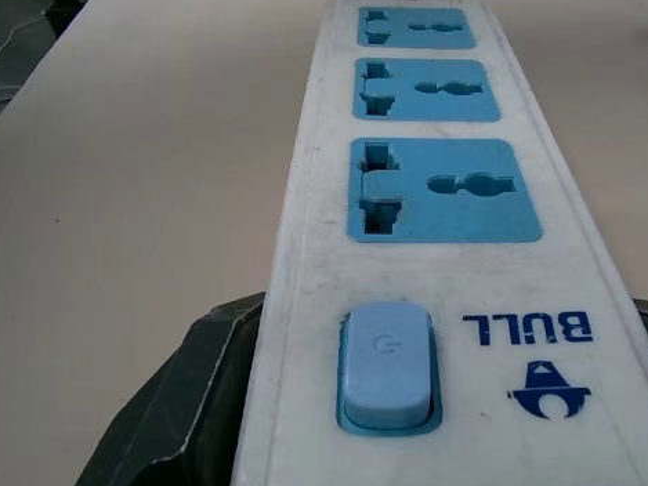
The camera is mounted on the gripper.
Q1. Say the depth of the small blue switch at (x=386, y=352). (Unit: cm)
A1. 6.4 cm

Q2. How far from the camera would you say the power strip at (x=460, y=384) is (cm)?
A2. 6.5 cm

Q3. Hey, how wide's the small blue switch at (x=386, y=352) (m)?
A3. 0.011 m

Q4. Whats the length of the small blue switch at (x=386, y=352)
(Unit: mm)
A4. 16 mm

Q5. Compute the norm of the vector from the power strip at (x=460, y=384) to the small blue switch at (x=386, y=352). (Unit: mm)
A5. 10 mm

